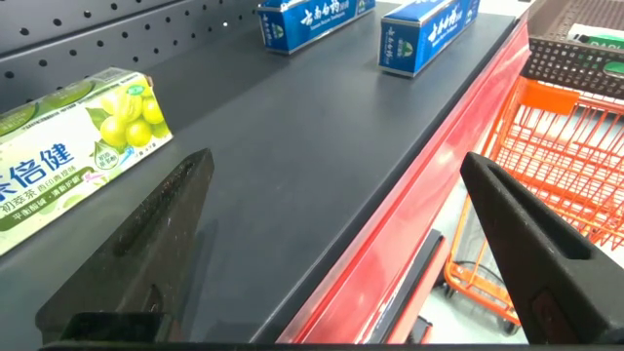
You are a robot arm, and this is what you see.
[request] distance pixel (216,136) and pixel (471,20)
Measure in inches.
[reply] 12.2 inches.
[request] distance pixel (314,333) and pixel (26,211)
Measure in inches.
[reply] 6.7 inches.
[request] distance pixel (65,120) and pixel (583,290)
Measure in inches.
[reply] 9.3 inches.
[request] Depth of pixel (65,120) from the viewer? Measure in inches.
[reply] 7.1 inches.
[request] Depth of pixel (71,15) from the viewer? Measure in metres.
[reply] 0.299 metres.
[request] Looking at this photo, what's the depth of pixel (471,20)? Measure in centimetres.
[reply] 35.2 centimetres.
